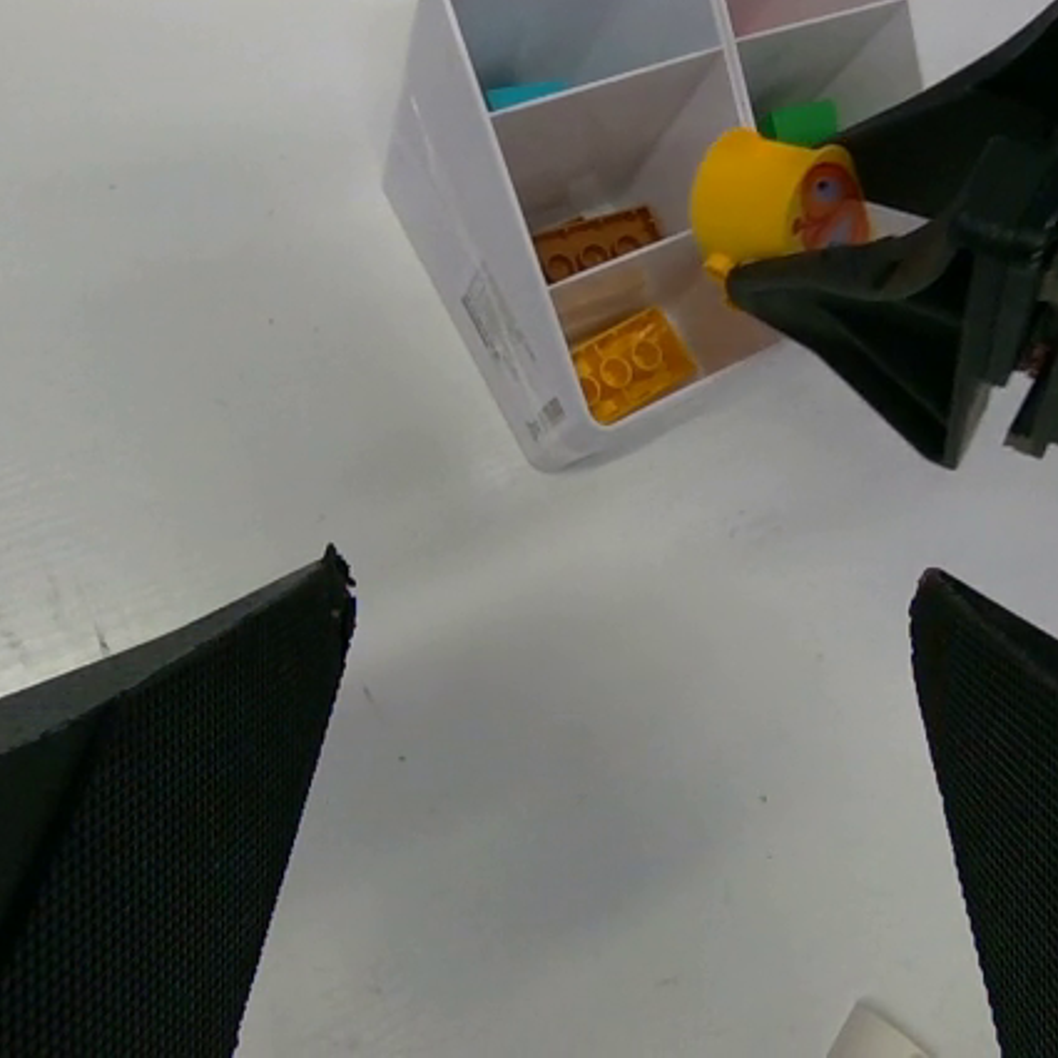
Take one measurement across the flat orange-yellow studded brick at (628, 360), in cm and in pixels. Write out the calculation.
Physical size ≈ 3.4 cm
Opposite edges: (611, 327), (651, 402)
Size in pixels = √((651 − 611)² + (402 − 327)²) = 85 px
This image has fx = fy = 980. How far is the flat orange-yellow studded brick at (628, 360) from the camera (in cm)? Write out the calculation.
Depth = focal length × physical size / size in pixels = 980 × 3.4 / 85 = 39.2 cm
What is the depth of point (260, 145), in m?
0.38
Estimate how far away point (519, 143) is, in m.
0.32
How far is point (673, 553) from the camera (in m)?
0.41
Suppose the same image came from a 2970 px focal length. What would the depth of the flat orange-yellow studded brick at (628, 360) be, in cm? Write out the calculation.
Depth = focal length × physical size / size in pixels = 2970 × 3.4 / 85 = 118.8 cm
